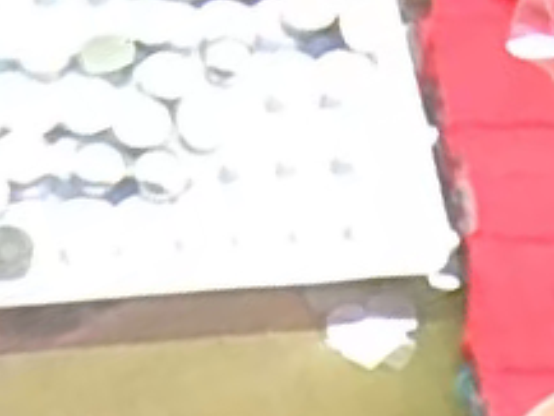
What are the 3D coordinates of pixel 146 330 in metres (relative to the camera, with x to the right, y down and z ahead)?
(-0.026, 0.024, 0.291)

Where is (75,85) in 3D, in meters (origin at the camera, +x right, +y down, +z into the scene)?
(-0.041, -0.025, 0.302)

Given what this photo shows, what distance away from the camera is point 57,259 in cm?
29.0

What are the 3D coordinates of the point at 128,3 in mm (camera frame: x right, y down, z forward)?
(-32, -44, 320)

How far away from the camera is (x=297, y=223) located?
0.299 metres

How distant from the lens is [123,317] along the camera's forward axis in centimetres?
29.1

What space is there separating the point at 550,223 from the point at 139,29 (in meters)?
0.095

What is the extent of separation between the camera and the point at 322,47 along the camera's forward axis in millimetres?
317

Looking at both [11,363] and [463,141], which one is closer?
[11,363]

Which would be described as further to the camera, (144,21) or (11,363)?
(144,21)

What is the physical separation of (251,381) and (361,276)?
0.031 m

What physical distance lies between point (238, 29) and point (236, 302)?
62 millimetres

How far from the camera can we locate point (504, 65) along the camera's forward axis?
325mm

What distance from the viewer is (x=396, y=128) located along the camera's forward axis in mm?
311

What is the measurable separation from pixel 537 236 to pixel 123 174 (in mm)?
85

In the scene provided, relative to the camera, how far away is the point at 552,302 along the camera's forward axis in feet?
0.972

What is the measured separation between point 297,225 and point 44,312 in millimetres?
54

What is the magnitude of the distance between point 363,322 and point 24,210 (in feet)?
0.234

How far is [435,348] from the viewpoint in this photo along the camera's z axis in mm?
296

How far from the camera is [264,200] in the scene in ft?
0.987
